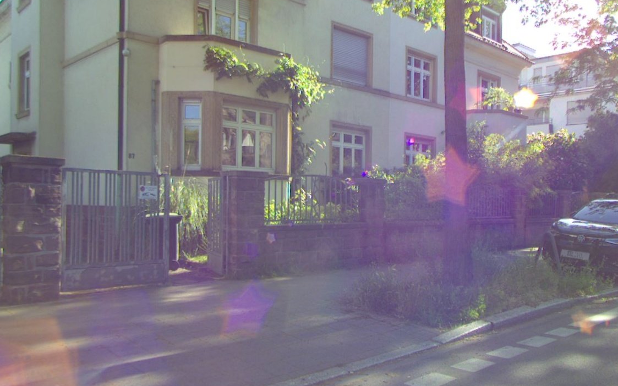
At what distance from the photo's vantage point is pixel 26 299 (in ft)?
22.6

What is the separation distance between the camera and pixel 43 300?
7.01 metres

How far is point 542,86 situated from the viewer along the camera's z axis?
41.5m

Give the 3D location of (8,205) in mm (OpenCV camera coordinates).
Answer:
(-3827, 149, 6956)

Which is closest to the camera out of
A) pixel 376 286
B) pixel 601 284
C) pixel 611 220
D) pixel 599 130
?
pixel 376 286

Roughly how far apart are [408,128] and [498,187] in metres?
5.48

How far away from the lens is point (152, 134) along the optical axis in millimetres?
13549

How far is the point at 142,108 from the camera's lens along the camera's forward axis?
13379 millimetres

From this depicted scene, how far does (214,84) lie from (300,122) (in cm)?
414

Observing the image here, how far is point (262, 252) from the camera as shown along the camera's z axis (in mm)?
9578

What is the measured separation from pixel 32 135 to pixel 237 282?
413 inches

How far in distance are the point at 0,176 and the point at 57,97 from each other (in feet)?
33.5

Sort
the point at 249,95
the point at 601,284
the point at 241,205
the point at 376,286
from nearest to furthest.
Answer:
the point at 376,286 → the point at 241,205 → the point at 601,284 → the point at 249,95

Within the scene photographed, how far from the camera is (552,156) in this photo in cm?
2196

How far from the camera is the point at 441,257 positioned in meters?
8.82

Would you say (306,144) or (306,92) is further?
(306,144)

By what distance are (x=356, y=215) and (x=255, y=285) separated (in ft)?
11.9

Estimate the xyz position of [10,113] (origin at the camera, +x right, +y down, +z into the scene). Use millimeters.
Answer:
(-9749, -2499, 17895)

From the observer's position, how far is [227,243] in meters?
9.39

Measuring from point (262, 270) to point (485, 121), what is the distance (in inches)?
646

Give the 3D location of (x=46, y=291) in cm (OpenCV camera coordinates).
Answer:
(-343, 124, 712)

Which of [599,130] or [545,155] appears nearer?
[545,155]

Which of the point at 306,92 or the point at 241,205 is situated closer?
the point at 241,205
